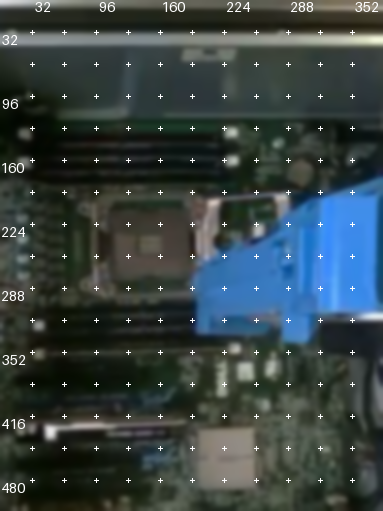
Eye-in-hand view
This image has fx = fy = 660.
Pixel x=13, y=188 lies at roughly 0.482m from the camera.
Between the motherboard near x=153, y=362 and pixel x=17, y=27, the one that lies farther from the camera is the motherboard near x=153, y=362.
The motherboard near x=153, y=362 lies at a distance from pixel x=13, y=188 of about 0.163m.
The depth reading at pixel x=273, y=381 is 0.494m.
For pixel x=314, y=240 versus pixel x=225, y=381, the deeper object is pixel x=225, y=381.
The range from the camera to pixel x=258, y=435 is 0.488m.
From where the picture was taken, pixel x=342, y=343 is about 0.137m away.
